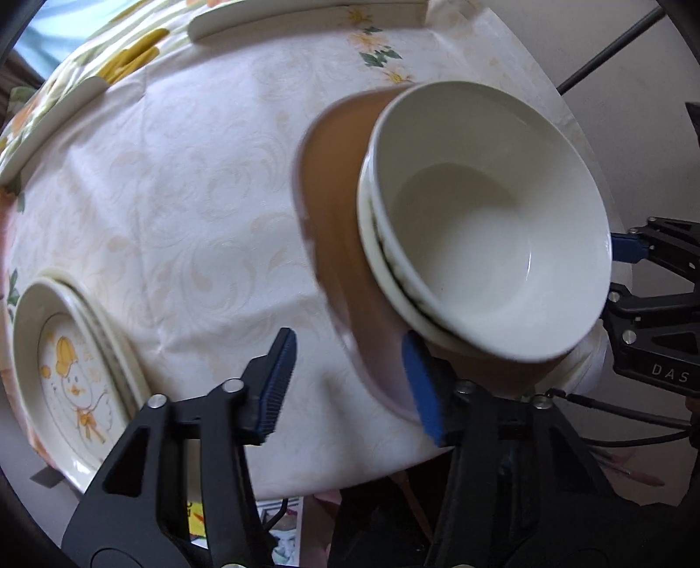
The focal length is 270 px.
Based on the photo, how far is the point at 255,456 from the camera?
0.129 metres

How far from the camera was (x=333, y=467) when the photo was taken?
0.133 meters

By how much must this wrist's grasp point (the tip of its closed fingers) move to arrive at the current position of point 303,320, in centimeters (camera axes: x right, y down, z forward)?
(-2.6, -0.5, 1.5)

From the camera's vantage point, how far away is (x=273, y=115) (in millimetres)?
160

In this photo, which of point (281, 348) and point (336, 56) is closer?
point (281, 348)

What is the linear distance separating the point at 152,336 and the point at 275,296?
89 mm

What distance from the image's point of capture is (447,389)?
7.3 cm

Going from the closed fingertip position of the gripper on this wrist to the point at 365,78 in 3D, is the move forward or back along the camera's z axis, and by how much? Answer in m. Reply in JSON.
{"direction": "forward", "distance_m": 0.040}

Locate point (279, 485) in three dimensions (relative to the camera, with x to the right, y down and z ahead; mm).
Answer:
(-46, 142, 127)

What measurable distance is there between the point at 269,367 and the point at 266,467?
0.106m

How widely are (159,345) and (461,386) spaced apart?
16.6 cm

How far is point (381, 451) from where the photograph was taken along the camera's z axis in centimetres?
13.7

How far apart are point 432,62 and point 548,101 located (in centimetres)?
10.6

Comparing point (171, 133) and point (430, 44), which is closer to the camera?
point (171, 133)

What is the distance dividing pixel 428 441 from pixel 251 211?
0.179m

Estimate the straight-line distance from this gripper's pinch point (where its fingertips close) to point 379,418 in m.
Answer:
0.058

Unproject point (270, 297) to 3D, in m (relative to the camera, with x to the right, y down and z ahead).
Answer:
(-0.044, 0.017, 0.145)

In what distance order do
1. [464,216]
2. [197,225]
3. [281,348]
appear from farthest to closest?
[197,225]
[464,216]
[281,348]

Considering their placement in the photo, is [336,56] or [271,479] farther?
[336,56]

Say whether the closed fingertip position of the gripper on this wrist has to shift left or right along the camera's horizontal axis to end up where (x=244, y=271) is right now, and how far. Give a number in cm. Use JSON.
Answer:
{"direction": "left", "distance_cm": 6.0}

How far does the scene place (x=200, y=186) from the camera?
14.9cm

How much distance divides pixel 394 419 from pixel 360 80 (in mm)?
236

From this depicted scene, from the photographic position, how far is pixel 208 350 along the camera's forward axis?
5.38 inches

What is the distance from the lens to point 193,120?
15.4cm

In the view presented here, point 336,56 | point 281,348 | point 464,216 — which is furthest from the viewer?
point 336,56

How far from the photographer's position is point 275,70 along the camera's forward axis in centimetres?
16.5

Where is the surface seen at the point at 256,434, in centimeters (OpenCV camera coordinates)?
(-2.4, 4.4, 5.7)
